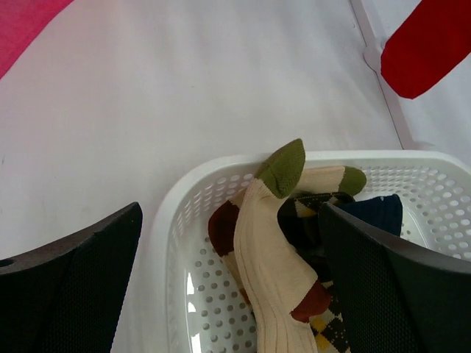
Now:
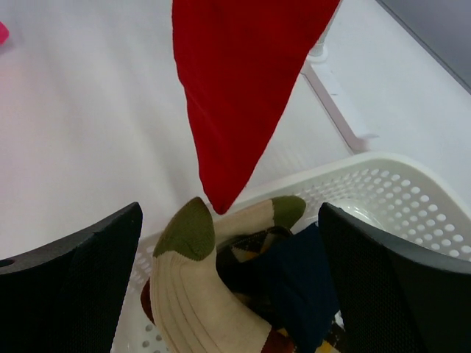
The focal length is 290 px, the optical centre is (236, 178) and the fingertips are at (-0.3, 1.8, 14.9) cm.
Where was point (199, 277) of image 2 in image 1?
[265, 216]
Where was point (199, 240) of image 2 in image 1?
[288, 179]
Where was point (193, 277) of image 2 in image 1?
[261, 214]
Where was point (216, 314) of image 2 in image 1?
[274, 252]
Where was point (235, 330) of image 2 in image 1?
[286, 271]
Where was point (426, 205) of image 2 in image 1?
out of view
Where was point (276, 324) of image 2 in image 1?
[323, 277]
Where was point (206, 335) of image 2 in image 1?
[264, 266]
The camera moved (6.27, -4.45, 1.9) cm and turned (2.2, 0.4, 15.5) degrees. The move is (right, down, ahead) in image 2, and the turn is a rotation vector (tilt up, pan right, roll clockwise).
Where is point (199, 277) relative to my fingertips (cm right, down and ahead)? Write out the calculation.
Same point in image 1: (265, 216)
Lens distortion: small
With the camera's turn undone = (265, 216) rotated by (-2.2, -0.4, -15.5) degrees = (274, 218)
Shift in x = 274 - 199 = 75 px
Pixels from centre = 274 - 236 = 38 px
Depth = (focal length × move right - pixels from centre × move ahead) / shift = (290 × 6.27 - 38 × 1.9) / 75 = (1818.3 - 72.2) / 75 = 1746.1 / 75 = 23.3 cm
Right of the camera = (x - centre x) × depth / focal length = (199 - 236) × 23.3 / 290 = -3.0 cm
Down from the camera = (y - centre y) × depth / focal length = (277 - 178) × 23.3 / 290 = 8.0 cm
From the fingertips = (right, down, depth) - fingertips = (-3.0, 8.0, 23.3) - (-0.3, 1.8, 14.9) = (-2.7, 6.2, 8.4) cm
Between the fingers? no
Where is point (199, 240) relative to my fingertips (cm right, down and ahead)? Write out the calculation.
Same point in image 1: (288, 179)
Lens distortion: small
With the camera's turn undone = (288, 179) rotated by (-2.2, -0.4, -15.5) degrees = (286, 176)
Shift in x = 286 - 199 = 87 px
Pixels from centre = 286 - 236 = 50 px
Depth = (focal length × move right - pixels from centre × move ahead) / shift = (290 × 6.27 - 50 × 1.9) / 87 = (1818.3 - 95) / 87 = 1723.3 / 87 = 19.8 cm
Right of the camera = (x - centre x) × depth / focal length = (199 - 236) × 19.8 / 290 = -2.5 cm
Down from the camera = (y - centre y) × depth / focal length = (240 - 178) × 19.8 / 290 = 4.2 cm
From the fingertips = (right, down, depth) - fingertips = (-2.5, 4.2, 19.8) - (-0.3, 1.8, 14.9) = (-2.2, 2.4, 4.9) cm
Between the fingers? no
